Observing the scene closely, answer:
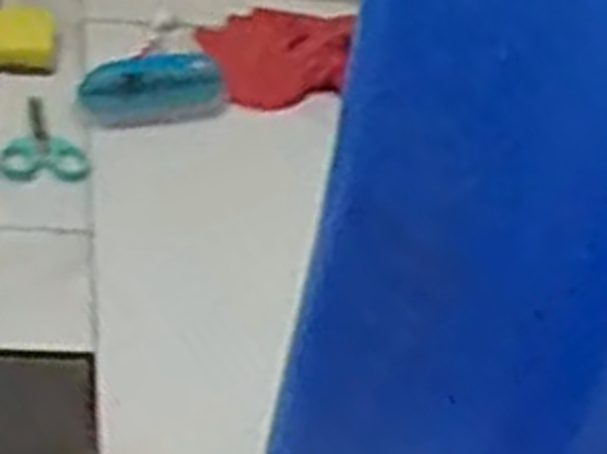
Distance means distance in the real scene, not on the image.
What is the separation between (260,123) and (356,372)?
43.3 cm

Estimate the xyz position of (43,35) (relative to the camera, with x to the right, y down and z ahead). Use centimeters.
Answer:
(-20.8, -15.3, 106.4)

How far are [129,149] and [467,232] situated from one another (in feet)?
1.555

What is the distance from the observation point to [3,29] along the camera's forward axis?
1.073 m

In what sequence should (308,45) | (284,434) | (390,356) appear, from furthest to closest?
(308,45) > (284,434) > (390,356)

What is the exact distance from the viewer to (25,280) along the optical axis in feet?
2.881

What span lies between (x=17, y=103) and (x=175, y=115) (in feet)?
0.410

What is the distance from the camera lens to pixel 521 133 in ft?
1.852

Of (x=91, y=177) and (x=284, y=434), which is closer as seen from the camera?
(x=284, y=434)

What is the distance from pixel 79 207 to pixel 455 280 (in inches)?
16.04

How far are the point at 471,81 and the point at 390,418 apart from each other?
0.184 m

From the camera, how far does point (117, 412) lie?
83.4 centimetres

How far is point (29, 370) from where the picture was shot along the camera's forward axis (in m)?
0.823

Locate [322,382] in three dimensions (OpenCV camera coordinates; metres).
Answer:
(0.010, 0.080, 0.691)

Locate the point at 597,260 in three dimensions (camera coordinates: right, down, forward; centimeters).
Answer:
(12.3, 1.4, 57.7)

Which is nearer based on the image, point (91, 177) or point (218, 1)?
point (91, 177)

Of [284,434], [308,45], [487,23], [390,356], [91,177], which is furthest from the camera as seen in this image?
[308,45]

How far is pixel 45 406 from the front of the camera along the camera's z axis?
2.788 feet

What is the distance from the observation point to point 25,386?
0.833 m

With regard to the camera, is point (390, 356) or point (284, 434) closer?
point (390, 356)

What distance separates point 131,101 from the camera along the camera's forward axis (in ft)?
3.417

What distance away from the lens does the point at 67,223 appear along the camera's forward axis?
93.2 cm

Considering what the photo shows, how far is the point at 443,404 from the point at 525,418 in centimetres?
4.1
